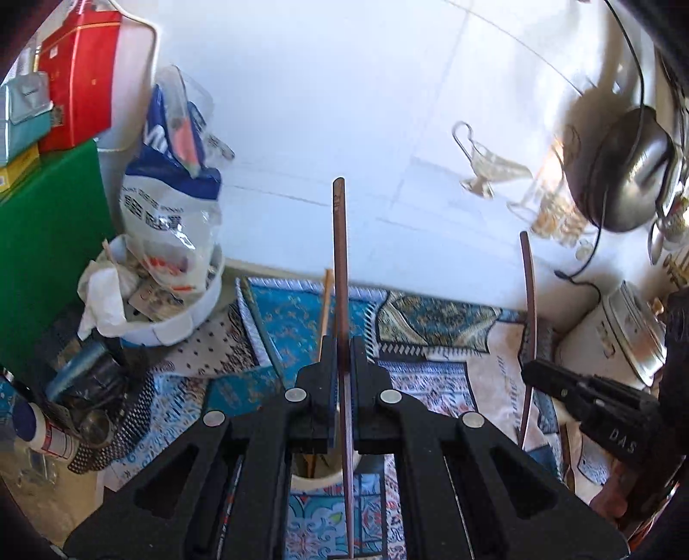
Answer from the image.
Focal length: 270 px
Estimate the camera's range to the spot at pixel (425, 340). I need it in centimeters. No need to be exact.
44 centimeters, roughly.
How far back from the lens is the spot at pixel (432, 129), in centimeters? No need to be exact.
25 centimeters from the camera.
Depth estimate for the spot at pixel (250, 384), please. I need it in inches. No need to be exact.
12 inches.
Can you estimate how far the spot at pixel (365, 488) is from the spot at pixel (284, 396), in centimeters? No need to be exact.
About 28 centimeters apart.
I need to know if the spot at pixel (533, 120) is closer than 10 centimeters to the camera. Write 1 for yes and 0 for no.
0
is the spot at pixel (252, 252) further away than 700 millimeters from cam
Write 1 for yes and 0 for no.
0
